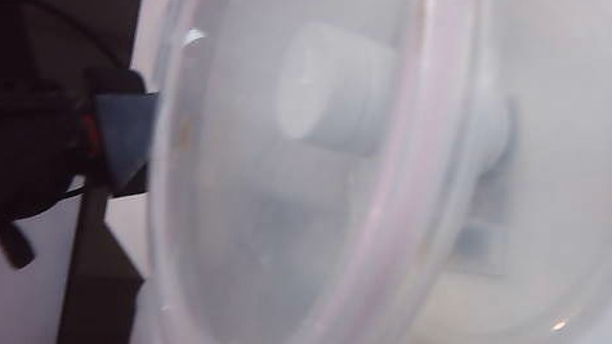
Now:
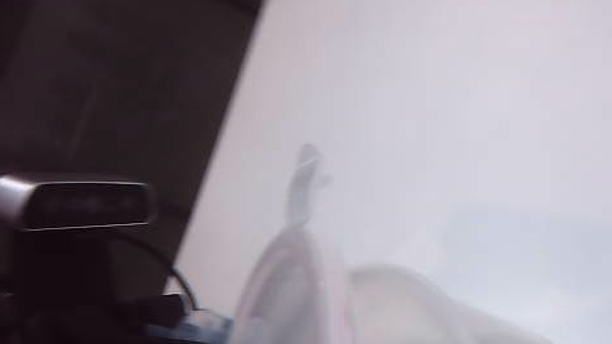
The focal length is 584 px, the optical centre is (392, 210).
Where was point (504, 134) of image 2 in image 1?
out of view
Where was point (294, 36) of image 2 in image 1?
out of view
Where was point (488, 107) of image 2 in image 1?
out of view
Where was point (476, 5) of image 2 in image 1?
out of view
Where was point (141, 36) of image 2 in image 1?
out of view
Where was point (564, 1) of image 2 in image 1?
out of view
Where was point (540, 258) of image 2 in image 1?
out of view
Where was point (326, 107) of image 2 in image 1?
out of view
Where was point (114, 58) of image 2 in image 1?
out of view
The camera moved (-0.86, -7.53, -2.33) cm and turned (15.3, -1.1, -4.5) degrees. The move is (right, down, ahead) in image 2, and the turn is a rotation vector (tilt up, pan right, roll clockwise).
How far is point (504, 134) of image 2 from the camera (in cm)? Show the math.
Same point in image 1: out of view, so can't triangulate
Estimated depth ≈ 29.7 cm
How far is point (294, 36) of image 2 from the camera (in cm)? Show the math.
Same point in image 1: out of view, so can't triangulate
Estimated depth ≈ 67.7 cm
